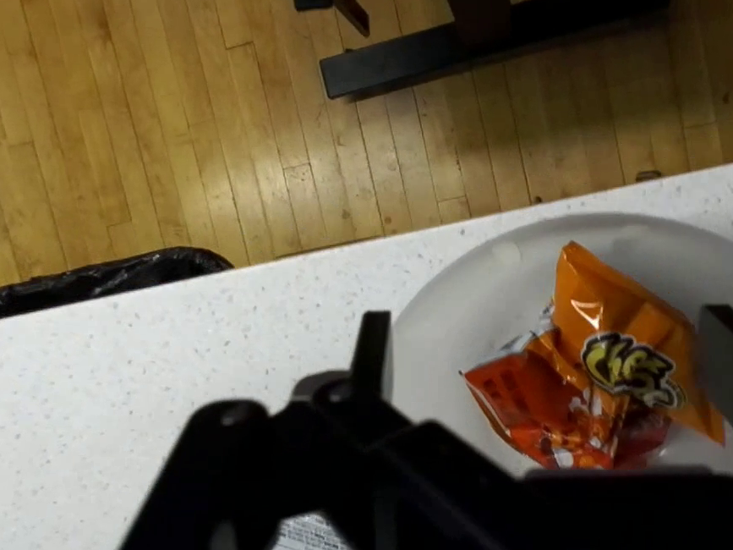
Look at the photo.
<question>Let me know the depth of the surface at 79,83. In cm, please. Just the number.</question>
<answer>135.8</answer>
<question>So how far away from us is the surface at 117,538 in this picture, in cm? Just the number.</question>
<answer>40.9</answer>
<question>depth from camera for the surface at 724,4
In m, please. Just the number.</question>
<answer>1.013</answer>
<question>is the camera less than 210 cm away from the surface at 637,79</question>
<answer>Yes.</answer>
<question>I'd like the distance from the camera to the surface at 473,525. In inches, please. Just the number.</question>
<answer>3.0</answer>
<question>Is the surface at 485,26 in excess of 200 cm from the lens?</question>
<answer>No.</answer>
